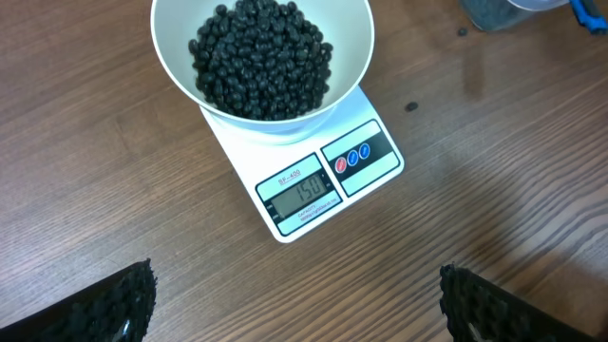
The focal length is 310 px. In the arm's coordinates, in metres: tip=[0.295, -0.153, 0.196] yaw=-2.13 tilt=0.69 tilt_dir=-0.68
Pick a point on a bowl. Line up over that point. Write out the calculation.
Bowl: at (343, 19)
Going straight down, the gripper lands at: (281, 255)
Offset right in the picture ≈ 0.048 m
Offset up in the picture ≈ 0.207 m
Picture right, in the arm's axes = (cos(yaw), sin(yaw)) = (cos(-2.13), sin(-2.13)) = (-0.531, -0.848)
Picture up, in the arm's axes = (-sin(yaw), cos(yaw)) = (0.848, -0.531)
Move = offset right × picture right + offset up × picture up = 0.048 × (-0.531, -0.848) + 0.207 × (0.848, -0.531) = (0.150, -0.151) m
New position = tip + move = (0.295, -0.153) + (0.150, -0.151) = (0.445, -0.304) m
Length of the move = √(0.150² + (-0.151)²) = 0.213 m
Lined up before moving (within 0.02 m)? 0.213 ≥ 0.02, so no
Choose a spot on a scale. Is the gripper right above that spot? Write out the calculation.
Scale: at (309, 176)
Going straight down, the gripper lands at: (281, 255)
Offset right in the picture ≈ 0.024 m
Offset up in the picture ≈ 0.074 m
Picture right, in the arm's axes = (cos(yaw), sin(yaw)) = (cos(-2.13), sin(-2.13)) = (-0.531, -0.848)
Picture up, in the arm's axes = (-sin(yaw), cos(yaw)) = (0.848, -0.531)
Move = offset right × picture right + offset up × picture up = 0.024 × (-0.531, -0.848) + 0.074 × (0.848, -0.531) = (0.050, -0.060) m
New position = tip + move = (0.295, -0.153) + (0.050, -0.060) = (0.345, -0.213) m
Length of the move = √(0.050² + (-0.060)²) = 0.078 m
Lined up (within 0.02 m)? 0.078 ≥ 0.02, so no
